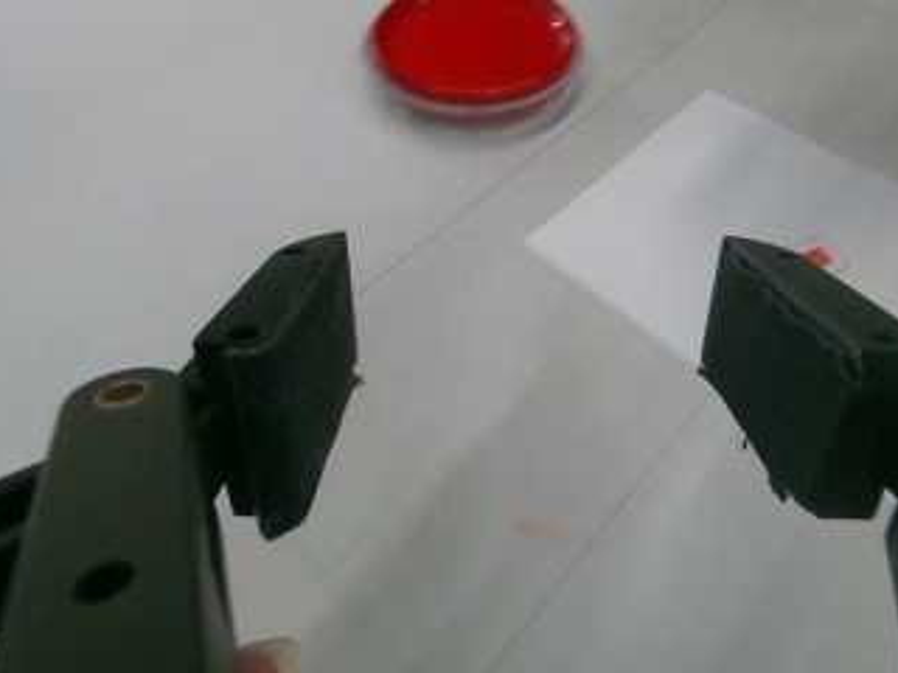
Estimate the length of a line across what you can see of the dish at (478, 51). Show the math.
Real size ~ 7.2 cm
Edges: (371, 60), (576, 60)
Size in pixels = 576 - 371 = 205 px
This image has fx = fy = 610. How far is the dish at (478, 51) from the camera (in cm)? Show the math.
Depth = focal length * real size / size in pixels = 610 * 7.2 / 205 = 21.4 cm
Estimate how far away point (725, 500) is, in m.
0.145
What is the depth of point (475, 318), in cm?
17.3
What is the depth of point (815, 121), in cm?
22.1
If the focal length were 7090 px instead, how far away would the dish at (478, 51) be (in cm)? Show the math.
Depth = focal length * real size / size in pixels = 7090 * 7.2 / 205 = 249.0 cm
